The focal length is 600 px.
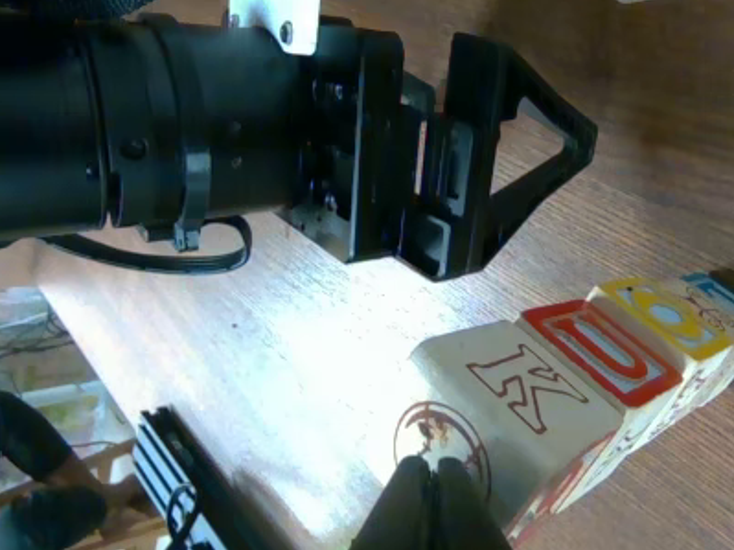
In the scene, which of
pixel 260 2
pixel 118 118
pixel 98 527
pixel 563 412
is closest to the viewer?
pixel 563 412

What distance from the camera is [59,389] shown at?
7.659 ft

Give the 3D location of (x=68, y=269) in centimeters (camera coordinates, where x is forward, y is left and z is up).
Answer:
(67.3, 31.4, 0.6)

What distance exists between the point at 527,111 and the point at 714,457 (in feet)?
0.46

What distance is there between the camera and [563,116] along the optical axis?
195 millimetres

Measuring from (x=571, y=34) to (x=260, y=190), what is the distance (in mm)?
144

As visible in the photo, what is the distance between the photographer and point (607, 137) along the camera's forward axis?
224 mm

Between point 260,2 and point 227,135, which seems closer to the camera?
point 227,135

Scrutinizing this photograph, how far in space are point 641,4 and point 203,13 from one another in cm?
32.7

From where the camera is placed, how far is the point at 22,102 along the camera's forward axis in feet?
0.48

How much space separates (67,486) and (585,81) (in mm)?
1646

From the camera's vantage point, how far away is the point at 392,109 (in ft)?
0.54

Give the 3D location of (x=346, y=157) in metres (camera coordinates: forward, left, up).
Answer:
(0.170, 0.005, 0.033)

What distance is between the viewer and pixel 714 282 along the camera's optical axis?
0.19 m

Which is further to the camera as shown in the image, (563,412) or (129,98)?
(129,98)

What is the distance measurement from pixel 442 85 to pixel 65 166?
18.3 cm

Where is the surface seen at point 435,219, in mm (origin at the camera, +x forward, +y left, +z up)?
(171, -20, 16)

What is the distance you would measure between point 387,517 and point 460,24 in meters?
0.25

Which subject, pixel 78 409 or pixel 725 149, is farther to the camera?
pixel 78 409

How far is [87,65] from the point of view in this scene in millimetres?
153

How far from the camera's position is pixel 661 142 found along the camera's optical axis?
20.9 centimetres

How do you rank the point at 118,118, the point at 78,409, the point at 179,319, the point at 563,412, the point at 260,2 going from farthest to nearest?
the point at 78,409 → the point at 179,319 → the point at 260,2 → the point at 118,118 → the point at 563,412

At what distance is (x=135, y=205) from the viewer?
165mm
